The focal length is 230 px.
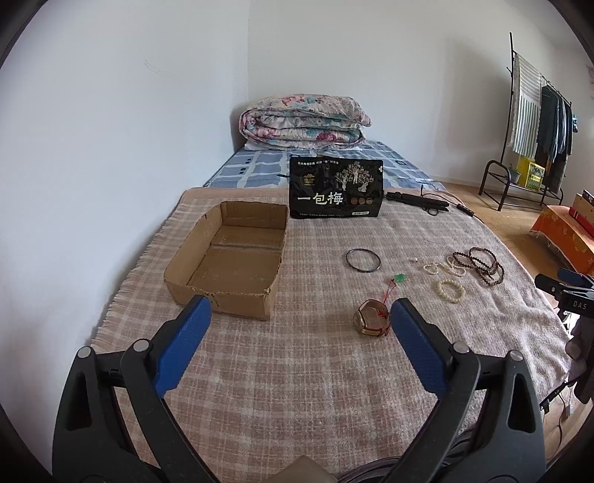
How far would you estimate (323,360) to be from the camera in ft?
0.878

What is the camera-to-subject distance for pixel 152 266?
1.306ft

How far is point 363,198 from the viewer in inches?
21.74

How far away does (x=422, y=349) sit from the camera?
0.072 m

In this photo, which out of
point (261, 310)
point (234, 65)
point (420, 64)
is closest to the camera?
point (261, 310)

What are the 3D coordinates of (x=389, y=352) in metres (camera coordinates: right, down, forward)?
(0.126, 0.164, 0.269)

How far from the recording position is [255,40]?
1.200 m

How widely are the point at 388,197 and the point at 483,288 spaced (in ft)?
1.340

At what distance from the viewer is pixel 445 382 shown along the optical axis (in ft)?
0.173

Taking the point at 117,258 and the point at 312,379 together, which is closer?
the point at 312,379

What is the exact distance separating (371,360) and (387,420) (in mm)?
91

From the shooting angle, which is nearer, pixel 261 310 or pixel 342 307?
pixel 261 310

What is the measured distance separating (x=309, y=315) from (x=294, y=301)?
0.123ft

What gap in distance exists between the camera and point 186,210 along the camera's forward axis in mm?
598

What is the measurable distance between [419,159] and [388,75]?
2.541 ft

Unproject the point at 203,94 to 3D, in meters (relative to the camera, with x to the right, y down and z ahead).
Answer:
(-0.369, -0.544, 0.718)

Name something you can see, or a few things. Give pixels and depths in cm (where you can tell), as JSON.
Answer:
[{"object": "empty cardboard box", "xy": [227, 256], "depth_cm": 43.1}, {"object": "folded quilt", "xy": [304, 119], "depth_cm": 116.0}, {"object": "dark bangle", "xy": [363, 261]}, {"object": "cream bead bracelet", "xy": [450, 291]}, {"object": "black snack bag", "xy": [336, 188], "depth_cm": 54.3}]

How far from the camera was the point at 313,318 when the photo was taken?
0.325 metres
